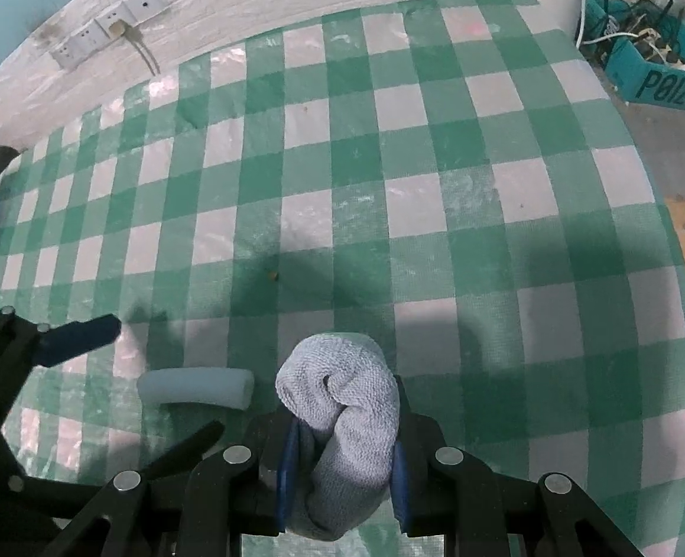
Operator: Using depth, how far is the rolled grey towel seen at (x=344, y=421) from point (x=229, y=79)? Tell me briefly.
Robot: My estimate is 253 mm.
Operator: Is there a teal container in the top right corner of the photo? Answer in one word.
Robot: Yes
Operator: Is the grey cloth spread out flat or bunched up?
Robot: The grey cloth is bunched up and rolled.
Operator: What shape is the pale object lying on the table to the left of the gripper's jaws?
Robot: A short cylinder
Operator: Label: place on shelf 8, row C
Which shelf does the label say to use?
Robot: The label says to use shelf 8.
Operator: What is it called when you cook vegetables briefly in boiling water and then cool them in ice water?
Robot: Blanching
